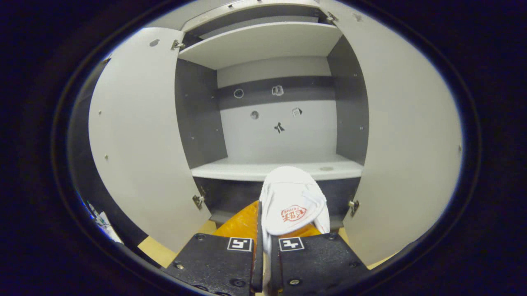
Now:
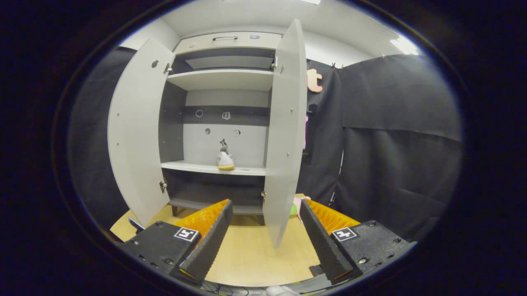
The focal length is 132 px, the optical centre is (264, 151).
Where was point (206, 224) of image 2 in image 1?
on the gripper
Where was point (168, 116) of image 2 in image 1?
[194, 103]
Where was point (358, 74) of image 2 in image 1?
out of view
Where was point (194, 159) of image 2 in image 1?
[242, 155]
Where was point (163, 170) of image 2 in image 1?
[195, 179]
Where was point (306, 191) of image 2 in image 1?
hidden
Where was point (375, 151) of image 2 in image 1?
out of view
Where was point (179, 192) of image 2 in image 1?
[223, 204]
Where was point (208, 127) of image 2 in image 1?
[255, 109]
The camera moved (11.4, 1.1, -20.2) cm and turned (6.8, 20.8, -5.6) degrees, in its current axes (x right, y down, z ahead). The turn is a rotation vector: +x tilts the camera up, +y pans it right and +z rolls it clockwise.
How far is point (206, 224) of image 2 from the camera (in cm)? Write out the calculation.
Same point in image 1: it moves with the camera, so can't triangulate
Depth by eye ≈ 9.1 cm
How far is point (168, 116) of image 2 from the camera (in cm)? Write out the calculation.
Same point in image 1: (194, 103)
Lens distortion: too large to triangulate
Depth by eye ≈ 48.0 cm
